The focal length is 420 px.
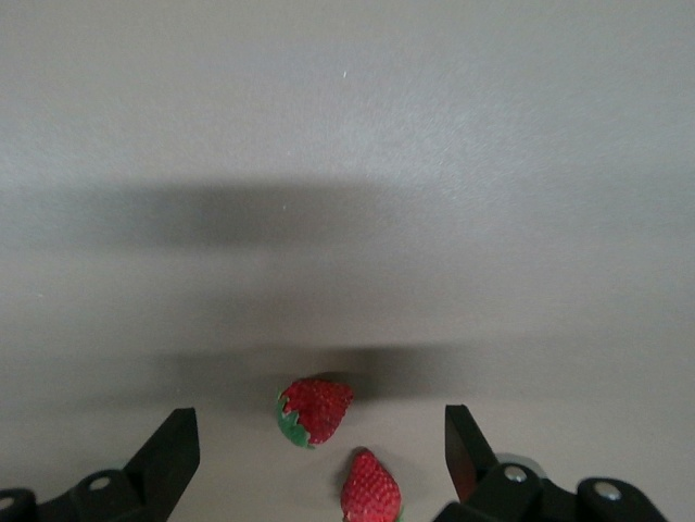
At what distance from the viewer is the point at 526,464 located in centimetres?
23.0

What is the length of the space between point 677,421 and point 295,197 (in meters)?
0.236

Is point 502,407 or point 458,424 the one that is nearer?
point 458,424

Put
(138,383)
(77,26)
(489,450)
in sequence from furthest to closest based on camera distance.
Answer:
(138,383) > (77,26) > (489,450)

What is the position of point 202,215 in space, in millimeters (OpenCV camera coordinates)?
(-70, -22, 200)

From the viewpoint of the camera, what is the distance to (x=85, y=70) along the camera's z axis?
186 millimetres

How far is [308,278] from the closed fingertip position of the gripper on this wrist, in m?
0.068

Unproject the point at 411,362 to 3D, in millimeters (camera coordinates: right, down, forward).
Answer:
(31, 52, 217)

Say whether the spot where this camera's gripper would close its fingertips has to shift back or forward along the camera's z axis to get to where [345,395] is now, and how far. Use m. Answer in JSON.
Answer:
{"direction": "forward", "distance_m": 0.048}

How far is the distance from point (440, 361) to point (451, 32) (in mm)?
157

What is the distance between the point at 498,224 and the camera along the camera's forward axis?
0.670ft

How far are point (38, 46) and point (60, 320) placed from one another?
0.415 ft

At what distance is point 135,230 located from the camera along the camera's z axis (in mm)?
200

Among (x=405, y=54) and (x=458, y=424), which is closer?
(x=458, y=424)

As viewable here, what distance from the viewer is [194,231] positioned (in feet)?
0.660

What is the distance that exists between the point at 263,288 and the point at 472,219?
0.354 ft

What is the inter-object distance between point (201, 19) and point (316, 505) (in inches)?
9.88

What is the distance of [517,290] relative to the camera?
211mm

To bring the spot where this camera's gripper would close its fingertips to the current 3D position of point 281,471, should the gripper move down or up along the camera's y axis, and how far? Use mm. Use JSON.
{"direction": "down", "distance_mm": 53}

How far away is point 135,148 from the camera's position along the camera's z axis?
0.193 m

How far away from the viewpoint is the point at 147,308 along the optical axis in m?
0.208

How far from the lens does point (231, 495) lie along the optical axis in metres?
0.229

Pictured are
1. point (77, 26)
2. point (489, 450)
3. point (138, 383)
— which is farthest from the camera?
point (138, 383)

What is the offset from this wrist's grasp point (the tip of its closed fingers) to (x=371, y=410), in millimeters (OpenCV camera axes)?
(22, 18, 58)

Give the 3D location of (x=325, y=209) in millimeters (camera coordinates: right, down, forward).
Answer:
(-12, -25, 201)

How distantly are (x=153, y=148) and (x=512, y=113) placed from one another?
0.167 m

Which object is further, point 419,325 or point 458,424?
point 419,325
